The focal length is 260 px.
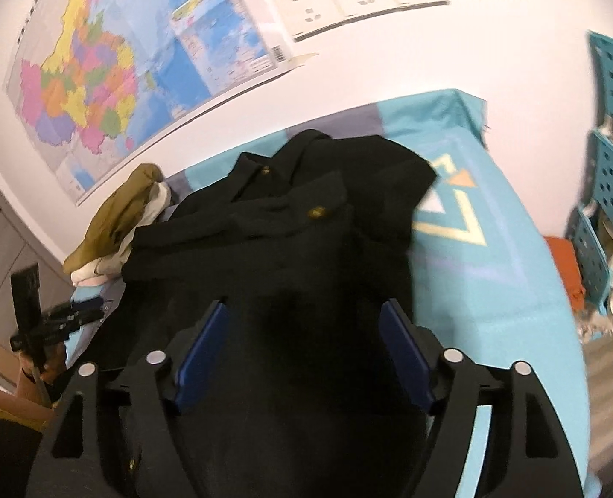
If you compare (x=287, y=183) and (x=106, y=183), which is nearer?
(x=287, y=183)

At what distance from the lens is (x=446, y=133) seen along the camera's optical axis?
0.31m

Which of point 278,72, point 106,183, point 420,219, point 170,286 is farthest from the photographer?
point 106,183

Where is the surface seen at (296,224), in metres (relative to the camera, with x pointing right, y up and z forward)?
(-0.009, 0.022, 0.233)

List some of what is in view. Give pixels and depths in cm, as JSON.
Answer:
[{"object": "map", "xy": [109, 68], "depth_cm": 33.2}]

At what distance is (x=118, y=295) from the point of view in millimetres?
382

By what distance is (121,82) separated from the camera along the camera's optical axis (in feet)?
1.19

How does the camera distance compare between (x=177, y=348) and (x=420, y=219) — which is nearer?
(x=177, y=348)

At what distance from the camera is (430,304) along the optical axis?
18.1 centimetres

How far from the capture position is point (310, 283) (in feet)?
0.65

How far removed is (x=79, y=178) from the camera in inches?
22.80

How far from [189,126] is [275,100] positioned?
7.38 inches

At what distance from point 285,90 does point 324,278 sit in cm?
33.9

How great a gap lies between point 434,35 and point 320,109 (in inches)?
9.13

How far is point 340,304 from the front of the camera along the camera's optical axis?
0.18 metres

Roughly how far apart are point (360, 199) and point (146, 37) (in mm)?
484

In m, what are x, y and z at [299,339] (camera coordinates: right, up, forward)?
(-0.005, -0.062, 0.174)

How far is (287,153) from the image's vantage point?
343mm
